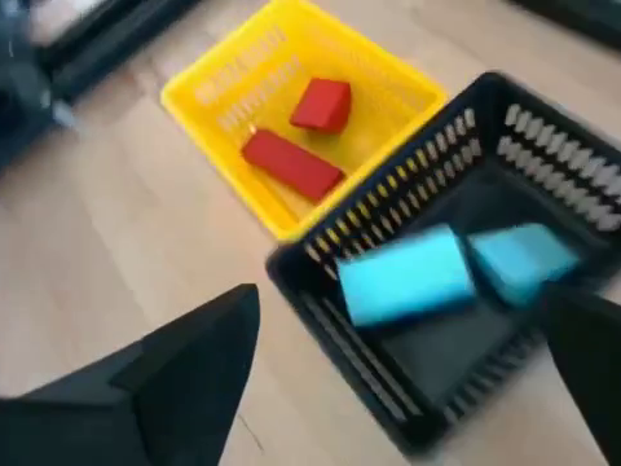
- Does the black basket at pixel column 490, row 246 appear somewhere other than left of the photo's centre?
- Yes.
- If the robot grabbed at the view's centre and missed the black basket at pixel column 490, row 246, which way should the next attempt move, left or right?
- Right.
